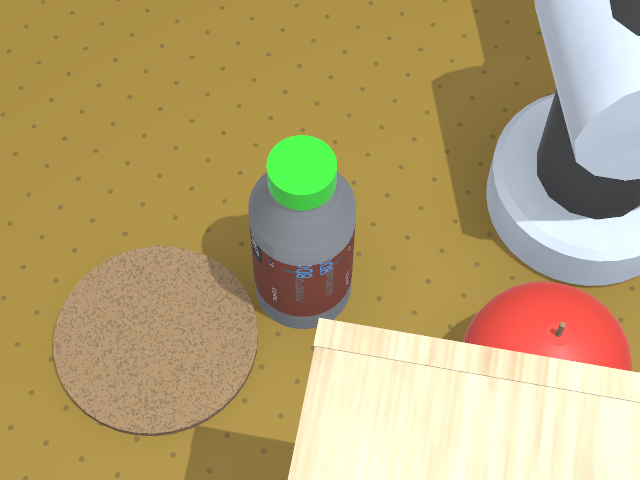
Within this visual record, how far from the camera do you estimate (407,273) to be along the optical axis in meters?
0.625

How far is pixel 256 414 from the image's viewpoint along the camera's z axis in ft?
1.929

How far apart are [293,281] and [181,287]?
7.8cm

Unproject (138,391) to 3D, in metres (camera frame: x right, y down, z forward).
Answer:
(-0.087, 0.073, 0.589)

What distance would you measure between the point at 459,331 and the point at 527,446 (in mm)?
215

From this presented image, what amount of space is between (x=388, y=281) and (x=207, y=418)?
11.6 centimetres

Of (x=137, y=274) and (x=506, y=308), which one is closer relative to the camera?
(x=506, y=308)

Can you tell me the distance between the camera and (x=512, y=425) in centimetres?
39.9

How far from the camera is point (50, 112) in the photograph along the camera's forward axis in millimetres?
670

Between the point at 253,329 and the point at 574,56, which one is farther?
the point at 253,329

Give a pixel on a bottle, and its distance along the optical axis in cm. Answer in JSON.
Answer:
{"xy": [302, 234], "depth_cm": 53.2}

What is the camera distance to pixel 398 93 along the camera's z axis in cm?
67.7

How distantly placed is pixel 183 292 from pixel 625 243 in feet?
0.720

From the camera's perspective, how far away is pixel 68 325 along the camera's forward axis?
60.5cm

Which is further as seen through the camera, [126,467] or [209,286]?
[209,286]

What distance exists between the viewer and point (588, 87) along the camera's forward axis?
0.497 metres

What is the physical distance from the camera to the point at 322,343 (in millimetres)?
411

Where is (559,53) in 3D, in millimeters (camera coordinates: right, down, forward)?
(102, -79, 521)
